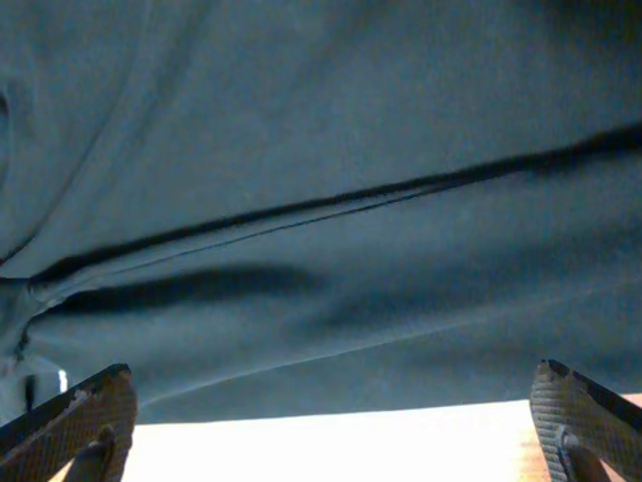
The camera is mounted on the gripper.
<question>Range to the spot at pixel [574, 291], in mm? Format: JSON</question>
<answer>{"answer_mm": 195}</answer>
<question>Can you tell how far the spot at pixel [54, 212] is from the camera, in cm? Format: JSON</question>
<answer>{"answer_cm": 26.0}</answer>
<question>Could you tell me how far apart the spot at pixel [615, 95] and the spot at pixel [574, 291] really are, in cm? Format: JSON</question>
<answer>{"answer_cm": 8.5}</answer>
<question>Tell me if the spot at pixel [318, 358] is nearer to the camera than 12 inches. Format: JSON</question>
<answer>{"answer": true}</answer>
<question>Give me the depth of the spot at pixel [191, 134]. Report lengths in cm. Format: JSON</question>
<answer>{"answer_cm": 21.9}</answer>
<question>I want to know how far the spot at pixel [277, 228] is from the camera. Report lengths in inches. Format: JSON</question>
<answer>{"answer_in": 8.8}</answer>
